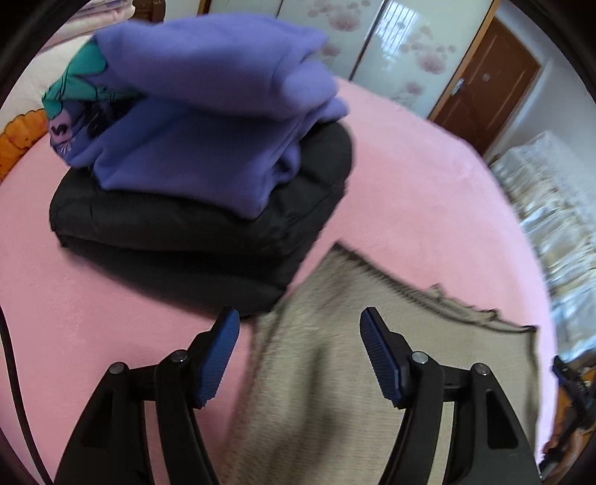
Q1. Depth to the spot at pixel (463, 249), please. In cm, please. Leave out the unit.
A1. 31.7

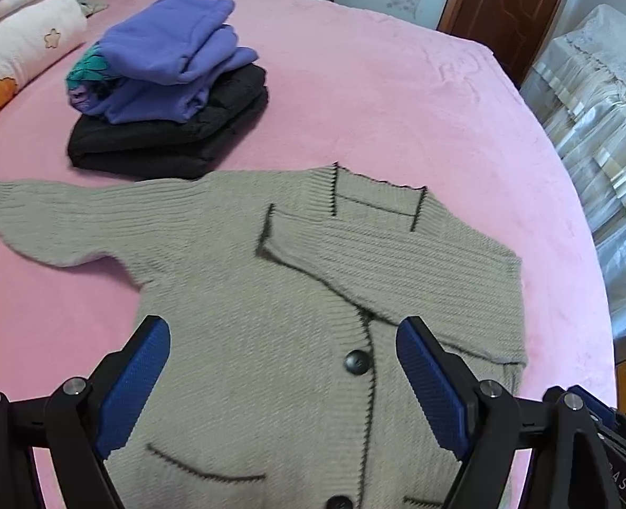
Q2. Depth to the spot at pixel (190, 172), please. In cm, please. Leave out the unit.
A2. 43.2

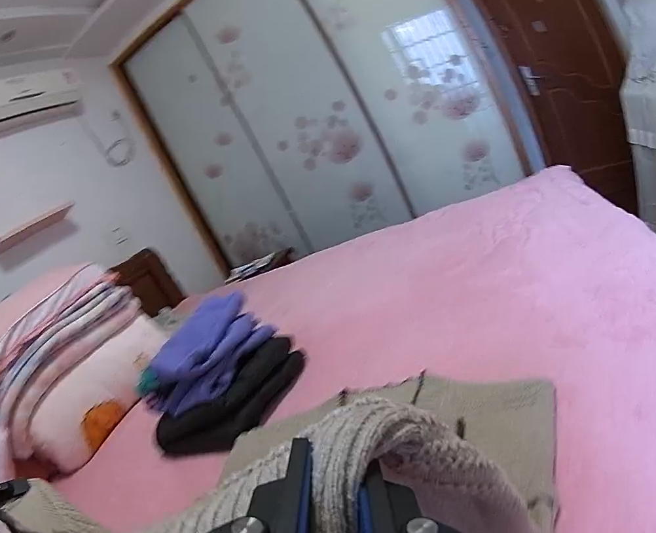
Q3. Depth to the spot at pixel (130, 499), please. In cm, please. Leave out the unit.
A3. 64.9

